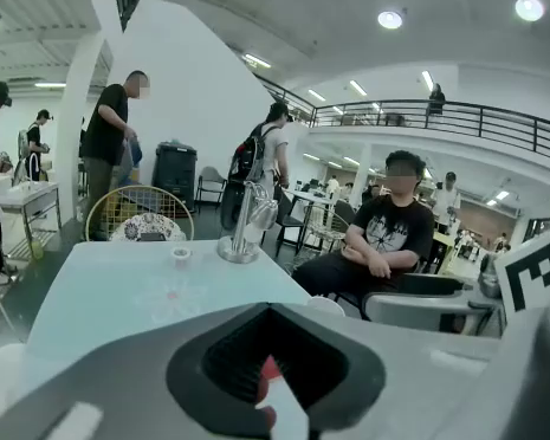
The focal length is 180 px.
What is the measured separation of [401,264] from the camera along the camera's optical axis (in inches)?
31.23

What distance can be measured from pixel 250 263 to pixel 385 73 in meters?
5.298

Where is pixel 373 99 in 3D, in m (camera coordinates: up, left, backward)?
(3.050, -2.544, -3.737)

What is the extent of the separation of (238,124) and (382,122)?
143.76 inches

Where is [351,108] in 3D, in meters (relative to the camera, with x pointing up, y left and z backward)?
(3.104, -2.173, -4.290)

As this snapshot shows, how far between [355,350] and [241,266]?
50.4cm

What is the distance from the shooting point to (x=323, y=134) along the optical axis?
475.0 cm

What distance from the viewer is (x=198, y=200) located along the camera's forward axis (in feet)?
9.566

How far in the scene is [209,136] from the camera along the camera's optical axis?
2.737 metres

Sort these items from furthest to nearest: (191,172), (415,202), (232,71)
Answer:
(232,71)
(191,172)
(415,202)

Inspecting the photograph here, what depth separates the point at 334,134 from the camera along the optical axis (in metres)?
4.484

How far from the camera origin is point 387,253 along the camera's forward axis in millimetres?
839

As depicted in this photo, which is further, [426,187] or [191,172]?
[426,187]

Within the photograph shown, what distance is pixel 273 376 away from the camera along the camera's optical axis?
0.771 feet

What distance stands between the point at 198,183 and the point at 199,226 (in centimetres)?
84.5

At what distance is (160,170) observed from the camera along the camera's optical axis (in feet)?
6.482

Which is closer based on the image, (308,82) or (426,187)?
(426,187)

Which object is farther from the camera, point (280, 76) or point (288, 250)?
point (280, 76)

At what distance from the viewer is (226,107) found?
2.733m

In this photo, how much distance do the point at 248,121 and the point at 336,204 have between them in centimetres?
237.4

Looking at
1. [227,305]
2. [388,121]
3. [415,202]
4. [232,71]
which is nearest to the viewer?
[227,305]

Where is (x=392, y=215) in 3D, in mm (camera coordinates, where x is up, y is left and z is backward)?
(20, -652, -902)

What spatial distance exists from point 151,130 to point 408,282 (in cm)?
317.2
